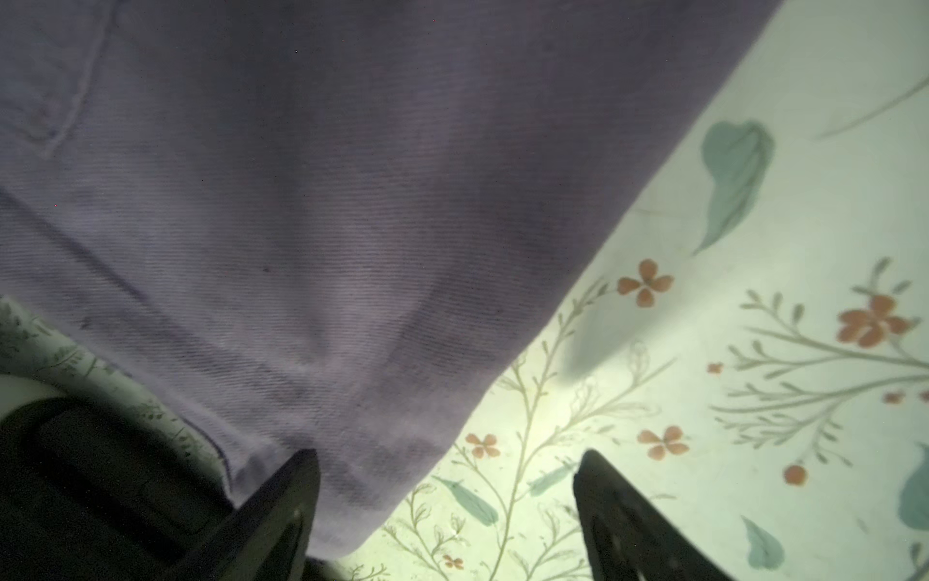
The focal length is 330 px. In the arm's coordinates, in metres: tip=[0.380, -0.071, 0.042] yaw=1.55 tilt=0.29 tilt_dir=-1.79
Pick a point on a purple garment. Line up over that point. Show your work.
Purple garment: at (314, 198)
Going straight down, the gripper lands at: (459, 422)
Gap right in the picture ≈ -0.039 m
Gap up in the picture ≈ 0.068 m
Picture right, in the arm's axes = (cos(yaw), sin(yaw)) = (cos(1.55), sin(1.55)) = (0.021, 1.000)
Picture up, in the arm's axes = (-sin(yaw), cos(yaw)) = (-1.000, 0.021)
Move = gap right * picture right + gap up * picture up = -0.039 * (0.021, 1.000) + 0.068 * (-1.000, 0.021) = (-0.069, -0.038) m
New position = tip + move = (0.380, -0.071) + (-0.069, -0.038) = (0.311, -0.109) m
Length of the move = sqrt((-0.069)^2 + (-0.038)^2) = 0.079 m
Lined up before the move (within 0.02 m)? 0.079 >= 0.02, so no
